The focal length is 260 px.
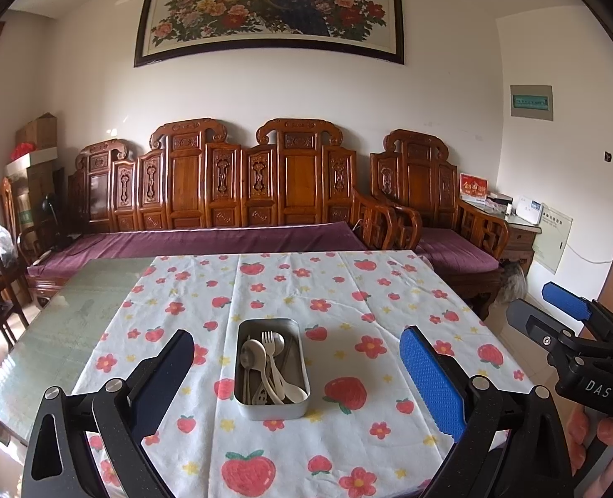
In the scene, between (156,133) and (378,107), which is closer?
(156,133)

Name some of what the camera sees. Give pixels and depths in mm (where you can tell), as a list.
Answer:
- grey metal tin (240, 375)
- strawberry-print tablecloth (339, 308): 647 mm
- armchair (443, 234): 1495 mm
- glass-topped table (48, 320)

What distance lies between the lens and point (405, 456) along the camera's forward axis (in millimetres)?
281

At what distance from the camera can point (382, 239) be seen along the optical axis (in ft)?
3.773

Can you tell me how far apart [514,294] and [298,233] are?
5.447 feet

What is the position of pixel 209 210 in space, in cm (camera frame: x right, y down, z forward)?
(-58.1, -23.8, 146.0)

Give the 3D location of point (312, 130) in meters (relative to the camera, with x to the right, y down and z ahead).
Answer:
(0.039, -0.714, 1.433)

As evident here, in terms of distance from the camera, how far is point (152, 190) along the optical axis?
4.549 ft

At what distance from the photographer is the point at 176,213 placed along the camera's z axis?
4.710 feet

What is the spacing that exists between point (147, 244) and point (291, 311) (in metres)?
1.044

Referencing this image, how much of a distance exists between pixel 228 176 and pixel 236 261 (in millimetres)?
796

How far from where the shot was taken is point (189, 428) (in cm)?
31.1

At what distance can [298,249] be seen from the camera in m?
1.214

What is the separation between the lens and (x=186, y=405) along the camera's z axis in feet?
1.159

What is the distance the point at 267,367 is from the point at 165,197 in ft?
4.514

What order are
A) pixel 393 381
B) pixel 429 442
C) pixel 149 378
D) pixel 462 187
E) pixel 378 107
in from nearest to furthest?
pixel 149 378 → pixel 429 442 → pixel 393 381 → pixel 378 107 → pixel 462 187

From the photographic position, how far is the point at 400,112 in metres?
1.464

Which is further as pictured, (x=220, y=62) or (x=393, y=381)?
(x=220, y=62)
